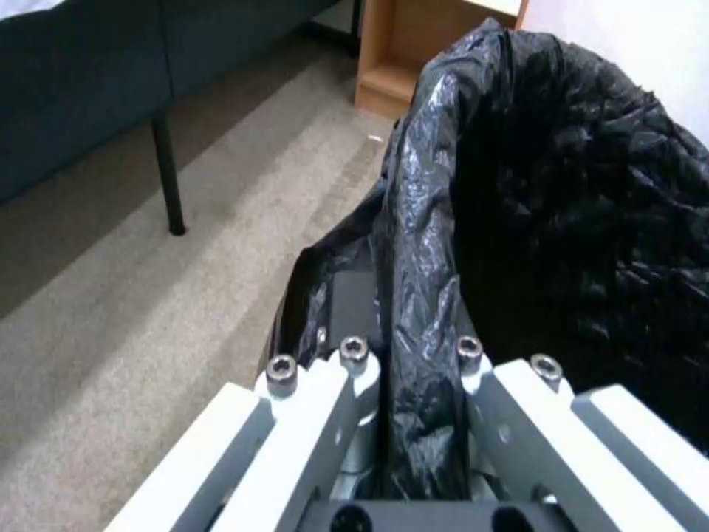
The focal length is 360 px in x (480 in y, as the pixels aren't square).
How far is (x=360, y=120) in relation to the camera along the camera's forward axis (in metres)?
1.03

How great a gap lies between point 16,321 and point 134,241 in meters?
0.18

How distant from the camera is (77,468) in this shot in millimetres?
402

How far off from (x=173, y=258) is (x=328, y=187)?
1.105 ft

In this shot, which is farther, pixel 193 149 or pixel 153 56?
pixel 193 149

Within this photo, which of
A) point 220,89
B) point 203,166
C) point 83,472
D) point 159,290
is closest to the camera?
point 83,472

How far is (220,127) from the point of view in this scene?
88.9cm

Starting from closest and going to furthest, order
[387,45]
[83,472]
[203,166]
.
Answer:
[83,472], [203,166], [387,45]

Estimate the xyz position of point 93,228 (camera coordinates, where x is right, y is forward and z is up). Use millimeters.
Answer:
(-448, 619, 46)

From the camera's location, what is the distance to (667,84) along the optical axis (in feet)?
3.65

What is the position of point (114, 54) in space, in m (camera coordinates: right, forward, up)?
(-0.282, 0.422, 0.185)

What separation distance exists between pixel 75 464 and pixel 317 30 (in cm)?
132.7

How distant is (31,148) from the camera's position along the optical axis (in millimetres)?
366

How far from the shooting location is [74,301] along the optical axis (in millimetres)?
527

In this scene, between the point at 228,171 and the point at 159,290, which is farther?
the point at 228,171

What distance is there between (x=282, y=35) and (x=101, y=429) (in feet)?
2.15

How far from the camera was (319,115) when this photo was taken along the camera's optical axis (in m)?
1.00

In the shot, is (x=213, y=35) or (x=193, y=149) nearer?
(x=213, y=35)

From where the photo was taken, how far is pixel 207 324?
0.54 meters

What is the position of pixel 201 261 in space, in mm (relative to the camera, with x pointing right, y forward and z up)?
(-259, 616, 4)

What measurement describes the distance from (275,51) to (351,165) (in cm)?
58.7

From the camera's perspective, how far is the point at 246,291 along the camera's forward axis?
1.947 ft

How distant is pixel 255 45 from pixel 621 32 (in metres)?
1.11
